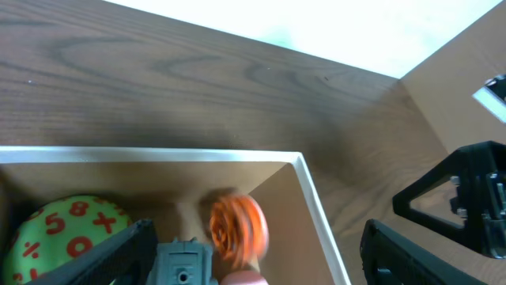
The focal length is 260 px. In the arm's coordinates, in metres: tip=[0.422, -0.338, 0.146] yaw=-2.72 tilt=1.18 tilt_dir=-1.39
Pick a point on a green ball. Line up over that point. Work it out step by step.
Green ball: at (77, 221)
Going straight down, the gripper lands at: (183, 272)
Offset right in the picture ≈ -0.062 m
Offset up in the picture ≈ 0.020 m
Picture right, in the arm's axes = (cos(yaw), sin(yaw)) = (cos(-2.72), sin(-2.72)) = (-0.912, -0.409)
Picture up, in the arm's axes = (-sin(yaw), cos(yaw)) = (0.409, -0.912)
Move = offset right × picture right + offset up × picture up = -0.062 × (-0.912, -0.409) + 0.020 × (0.409, -0.912) = (0.065, 0.007) m
Target = tip + move = (0.422, -0.338) + (0.065, 0.007) = (0.487, -0.331) m
Length of the move = √(0.065² + 0.007²) = 0.065 m
Lined up already (within 0.02 m)? 0.065 ≥ 0.02, so no
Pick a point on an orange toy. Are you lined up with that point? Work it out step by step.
Orange toy: at (239, 232)
Going straight down, the gripper lands at: (183, 272)
Offset right in the picture ≈ 0.045 m
Offset up in the picture ≈ 0.036 m
Picture right, in the arm's axes = (cos(yaw), sin(yaw)) = (cos(-2.72), sin(-2.72)) = (-0.912, -0.409)
Picture up, in the arm's axes = (-sin(yaw), cos(yaw)) = (0.409, -0.912)
Move = offset right × picture right + offset up × picture up = 0.045 × (-0.912, -0.409) + 0.036 × (0.409, -0.912) = (-0.026, -0.051) m
Target = tip + move = (0.422, -0.338) + (-0.026, -0.051) = (0.396, -0.389) m
Length of the move = √((-0.026)² + (-0.051)²) = 0.057 m
Lined up (within 0.02 m)? 0.057 ≥ 0.02, so no
